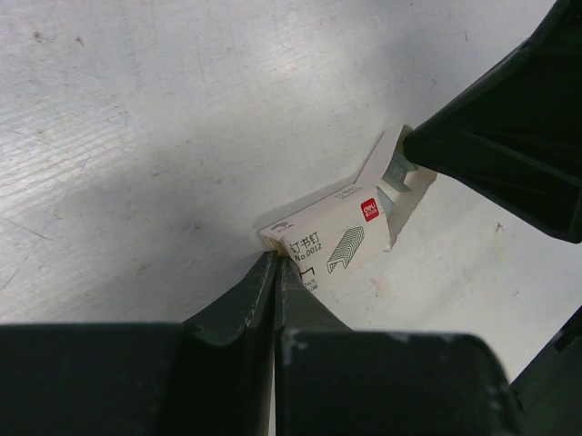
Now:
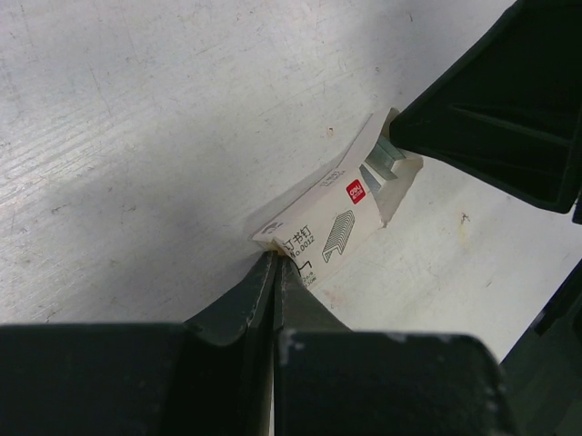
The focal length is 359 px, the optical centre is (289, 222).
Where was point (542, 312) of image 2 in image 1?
[561, 330]
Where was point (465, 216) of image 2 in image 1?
[499, 225]
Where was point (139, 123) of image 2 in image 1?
[229, 105]
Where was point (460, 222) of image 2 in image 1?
[495, 231]
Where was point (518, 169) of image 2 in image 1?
moved
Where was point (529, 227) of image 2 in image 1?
[557, 244]
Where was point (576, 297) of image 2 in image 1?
out of view
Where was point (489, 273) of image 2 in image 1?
[517, 283]
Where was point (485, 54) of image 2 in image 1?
moved
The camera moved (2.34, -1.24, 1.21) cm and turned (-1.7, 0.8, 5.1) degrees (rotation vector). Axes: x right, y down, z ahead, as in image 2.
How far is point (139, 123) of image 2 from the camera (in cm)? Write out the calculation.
In image 1: (229, 105)
Lens distortion: small
With the camera's turn undone = (229, 105) rotated by (1.7, -0.8, -5.1) degrees = (212, 99)
Shift in x = 212 − 139 = 73 px
Pixels from centre = 212 − 289 = -77 px
Depth = (focal length × move right − pixels from centre × move ahead) / shift = (359 × 2.34 − (-77) × 1.21) / 73 = (840.06 − (-93.17)) / 73 = 933.23 / 73 = 12.8 cm
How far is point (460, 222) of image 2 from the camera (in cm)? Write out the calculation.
In image 1: (495, 231)
Lens distortion: small
With the camera's turn undone = (495, 231) rotated by (1.7, -0.8, -5.1) degrees = (488, 202)
Shift in x = 488 − 460 = 28 px
Pixels from centre = 488 − 289 = 199 px
Depth = (focal length × move right − pixels from centre × move ahead) / shift = (359 × 2.34 − 199 × 1.21) / 28 = (840.06 − 240.79) / 28 = 599.27 / 28 = 21.4 cm
